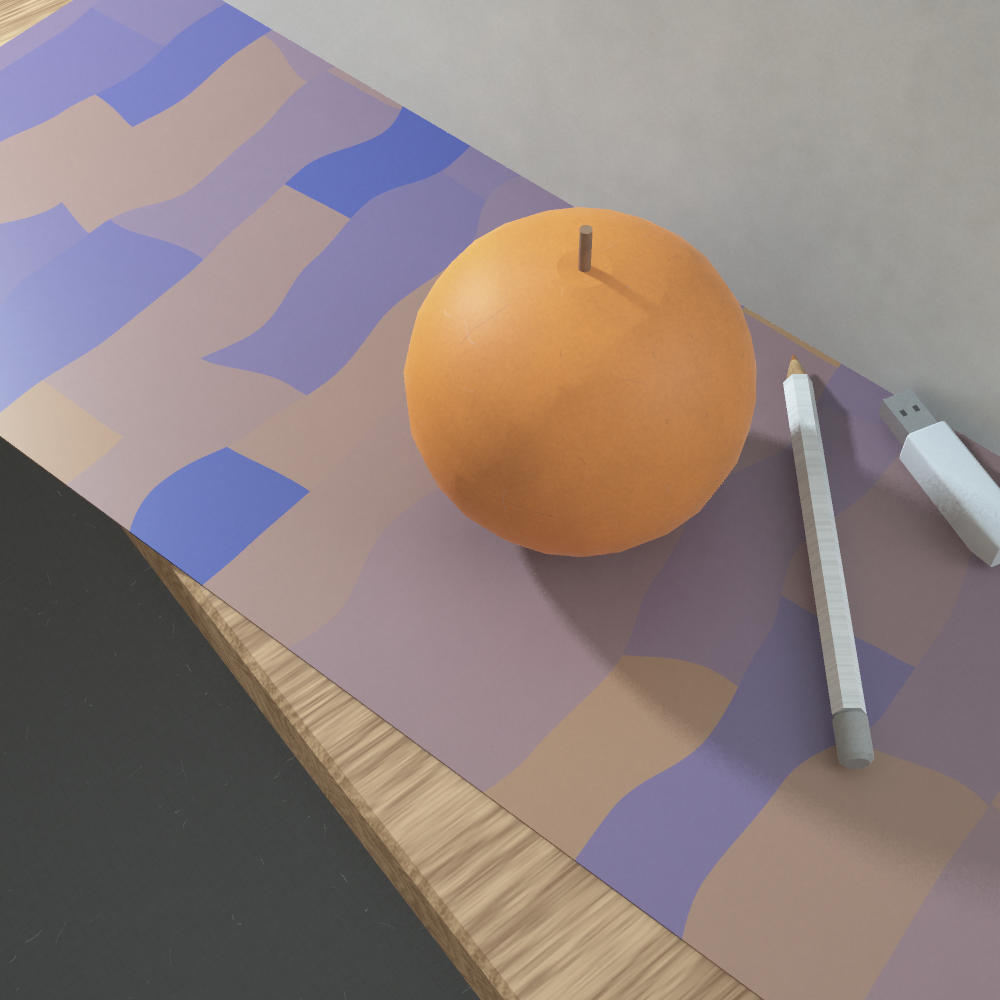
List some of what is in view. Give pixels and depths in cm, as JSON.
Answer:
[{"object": "plug", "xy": [947, 474], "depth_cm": 30.8}]

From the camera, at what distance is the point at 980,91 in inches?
10.35

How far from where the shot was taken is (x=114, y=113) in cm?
40.3

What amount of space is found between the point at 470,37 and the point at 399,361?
91mm

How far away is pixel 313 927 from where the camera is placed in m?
1.104

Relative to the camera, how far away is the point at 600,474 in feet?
0.858

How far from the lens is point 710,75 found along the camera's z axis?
0.309 meters

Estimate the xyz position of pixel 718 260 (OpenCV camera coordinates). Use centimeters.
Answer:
(5.6, -6.2, 34.8)

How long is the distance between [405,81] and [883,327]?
0.527ft

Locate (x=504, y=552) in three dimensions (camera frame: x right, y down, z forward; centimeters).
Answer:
(0.1, 1.2, 31.0)

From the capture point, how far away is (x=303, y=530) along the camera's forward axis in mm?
314

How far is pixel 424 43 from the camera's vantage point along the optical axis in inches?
14.77

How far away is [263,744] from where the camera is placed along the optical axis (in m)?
1.199

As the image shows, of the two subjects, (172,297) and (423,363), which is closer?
(423,363)

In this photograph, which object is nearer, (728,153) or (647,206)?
(728,153)

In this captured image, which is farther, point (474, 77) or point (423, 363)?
point (474, 77)

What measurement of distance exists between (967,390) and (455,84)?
0.164 m

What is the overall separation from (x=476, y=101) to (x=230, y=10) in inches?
4.21
